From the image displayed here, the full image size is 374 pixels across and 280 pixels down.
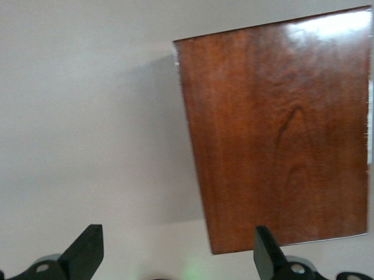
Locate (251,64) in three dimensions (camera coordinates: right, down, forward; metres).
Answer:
(0.086, -0.101, 0.344)

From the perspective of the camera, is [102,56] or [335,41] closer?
[335,41]

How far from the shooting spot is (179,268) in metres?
0.701

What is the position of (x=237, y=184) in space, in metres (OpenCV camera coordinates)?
(0.078, 0.068, 0.391)

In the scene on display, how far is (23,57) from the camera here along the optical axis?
22.55 inches

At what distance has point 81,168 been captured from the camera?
63.6 cm

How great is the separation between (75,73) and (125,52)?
0.124m

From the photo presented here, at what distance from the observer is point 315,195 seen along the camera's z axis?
389mm

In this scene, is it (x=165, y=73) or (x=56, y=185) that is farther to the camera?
(x=56, y=185)

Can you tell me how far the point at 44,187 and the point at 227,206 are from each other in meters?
0.494

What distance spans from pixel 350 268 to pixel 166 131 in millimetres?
618

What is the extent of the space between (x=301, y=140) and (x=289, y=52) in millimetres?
125

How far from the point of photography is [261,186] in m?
0.390

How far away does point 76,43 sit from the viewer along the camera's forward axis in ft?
1.828

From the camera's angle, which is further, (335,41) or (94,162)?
(94,162)

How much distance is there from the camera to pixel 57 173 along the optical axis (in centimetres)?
64.4

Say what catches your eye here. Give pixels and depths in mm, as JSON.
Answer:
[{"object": "box", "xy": [279, 132], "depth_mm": 366}]

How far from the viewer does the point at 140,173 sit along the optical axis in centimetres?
63.1
